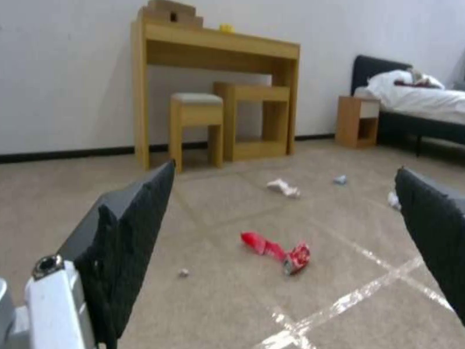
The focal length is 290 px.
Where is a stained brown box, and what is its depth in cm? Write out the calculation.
Location: (159, 3)
Edges: (149, 1), (195, 10)
Size in the image = √((195 − 149)² + (10 − 1)²) = 47 px
Real size ≈ 30.6 cm
Depth = focal length × real size / size in the image = 290 × 30.6 / 47 = 188.8 cm
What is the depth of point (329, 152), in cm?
294.6
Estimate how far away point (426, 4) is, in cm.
433.0
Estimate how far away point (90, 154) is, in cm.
213.0
